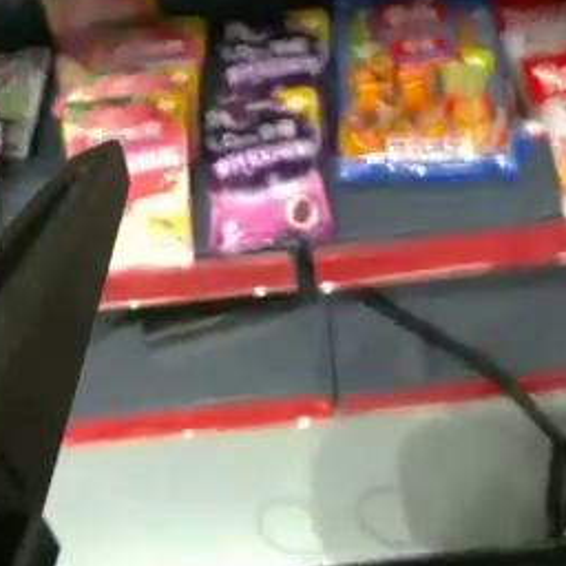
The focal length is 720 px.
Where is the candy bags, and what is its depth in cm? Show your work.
Pixel: (414, 80)
Edges: (337, 78), (507, 75)
Size in pixels = sqrt((507 - 337)^2 + (78 - 75)^2) = 170 px
Physical size: about 15.6 cm
Distance from the camera = focal length * physical size / size in pixels = 720 * 15.6 / 170 = 66.1 cm
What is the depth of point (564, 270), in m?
1.013
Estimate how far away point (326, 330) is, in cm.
96.7
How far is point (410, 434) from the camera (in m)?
1.014
